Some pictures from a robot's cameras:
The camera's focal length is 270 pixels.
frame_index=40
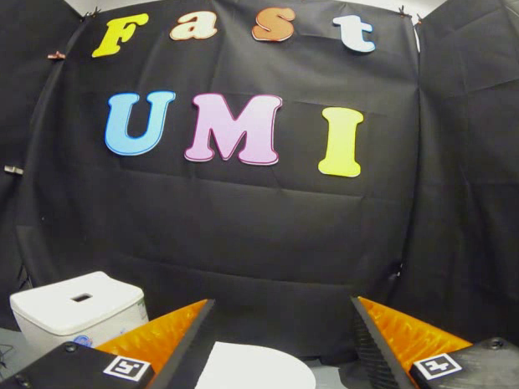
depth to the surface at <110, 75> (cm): 107.0
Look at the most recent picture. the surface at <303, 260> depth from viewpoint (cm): 104.6
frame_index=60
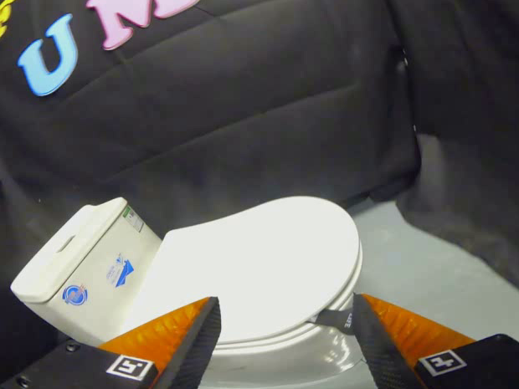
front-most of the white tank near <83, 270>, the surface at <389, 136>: white tank near <83, 270>
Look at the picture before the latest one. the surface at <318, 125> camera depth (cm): 104.1
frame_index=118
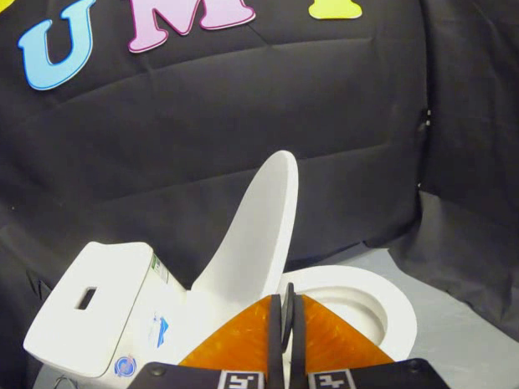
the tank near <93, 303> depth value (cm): 36.9
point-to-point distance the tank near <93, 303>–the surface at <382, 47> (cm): 108.7
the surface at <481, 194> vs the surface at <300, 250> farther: surface at <300, 250>
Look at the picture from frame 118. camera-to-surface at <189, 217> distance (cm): 98.0
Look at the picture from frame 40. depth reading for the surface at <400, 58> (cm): 100.6
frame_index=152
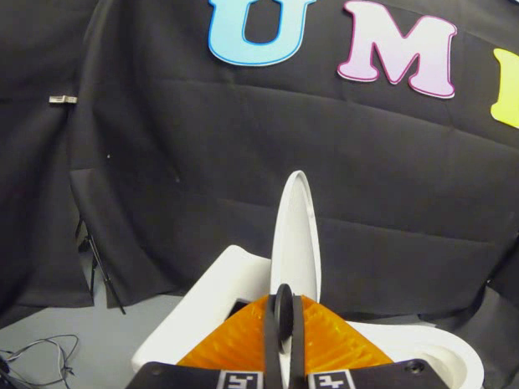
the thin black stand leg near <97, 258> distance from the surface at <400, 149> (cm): 136.0
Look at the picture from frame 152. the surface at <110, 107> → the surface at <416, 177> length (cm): 116.6
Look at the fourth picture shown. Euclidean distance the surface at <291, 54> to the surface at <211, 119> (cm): 35.4
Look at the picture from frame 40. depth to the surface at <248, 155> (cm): 105.8
